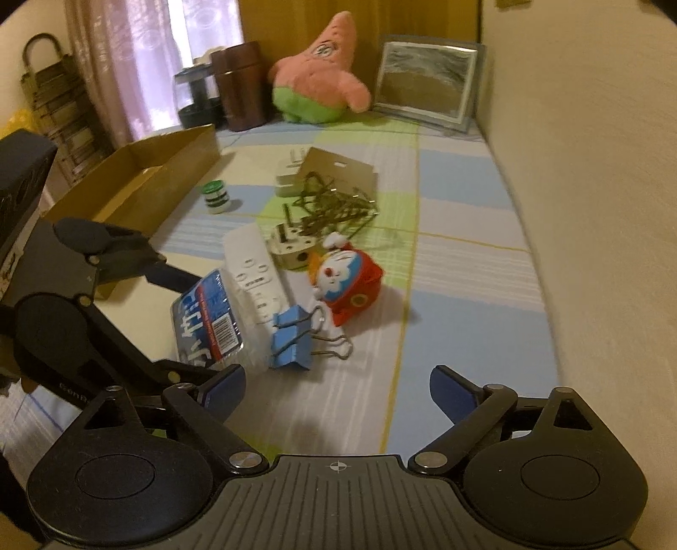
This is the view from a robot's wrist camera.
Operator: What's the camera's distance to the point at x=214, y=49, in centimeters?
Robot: roughly 103.4 centimeters
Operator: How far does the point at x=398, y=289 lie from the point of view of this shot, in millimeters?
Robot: roughly 252 millimeters
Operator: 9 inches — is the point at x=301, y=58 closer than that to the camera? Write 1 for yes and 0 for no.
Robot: 0
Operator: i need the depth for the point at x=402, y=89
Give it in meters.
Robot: roughly 0.499 meters
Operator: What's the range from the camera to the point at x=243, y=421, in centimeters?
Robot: roughly 18.6 centimeters
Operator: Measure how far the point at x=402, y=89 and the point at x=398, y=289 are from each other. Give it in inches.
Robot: roughly 18.1 inches
